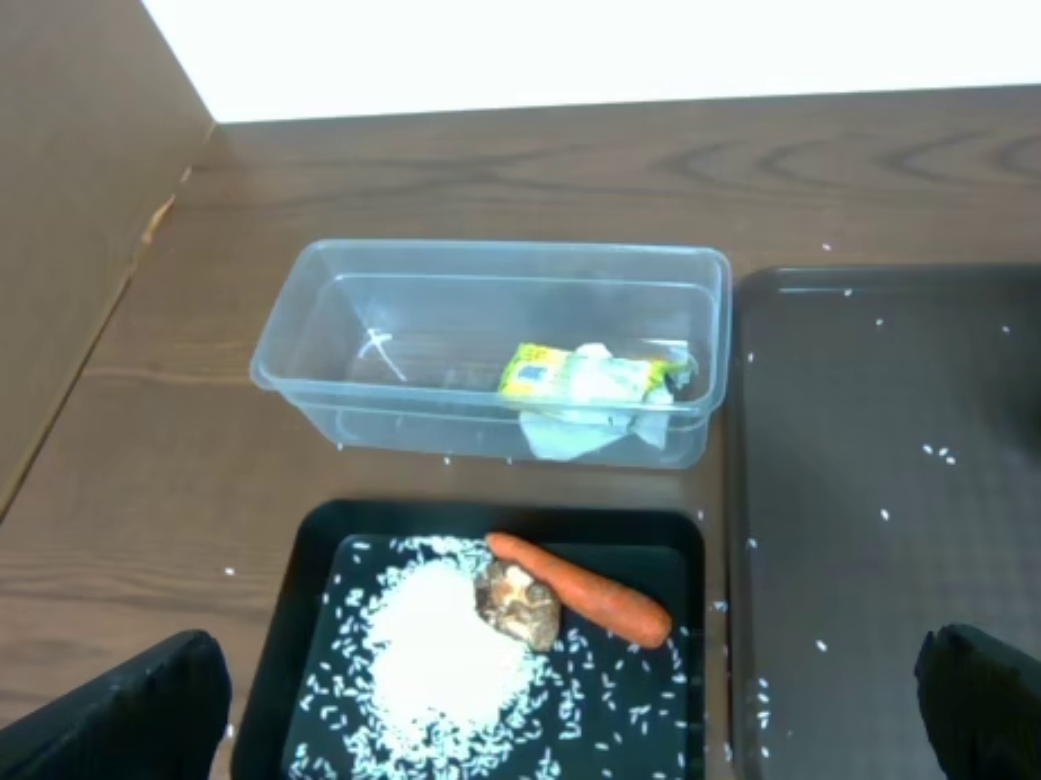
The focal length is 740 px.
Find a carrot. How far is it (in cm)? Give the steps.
Location: (602, 598)
Edge pixels: (490, 545), (667, 633)
Apparent size = √((667 - 490)² + (633 - 545)²) = 198 px
True size ≈ 13.0 cm
Depth = focal length · true size / apparent size = 740 · 13.0 / 198 = 48.6 cm
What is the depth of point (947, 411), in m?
0.52
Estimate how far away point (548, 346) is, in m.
0.58
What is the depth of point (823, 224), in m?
0.63
